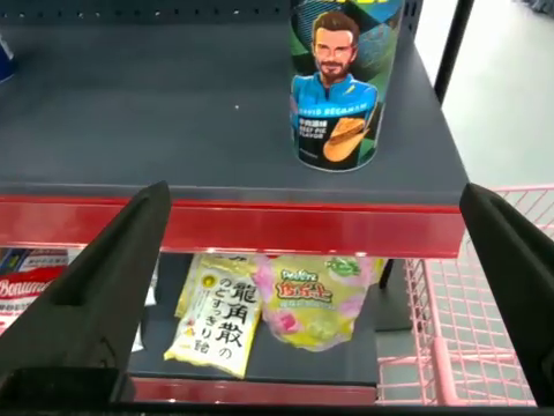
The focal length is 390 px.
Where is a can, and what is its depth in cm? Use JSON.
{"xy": [344, 29], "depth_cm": 20.2}
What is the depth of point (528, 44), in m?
2.31
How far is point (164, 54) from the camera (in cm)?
42.8
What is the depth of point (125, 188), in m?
0.28
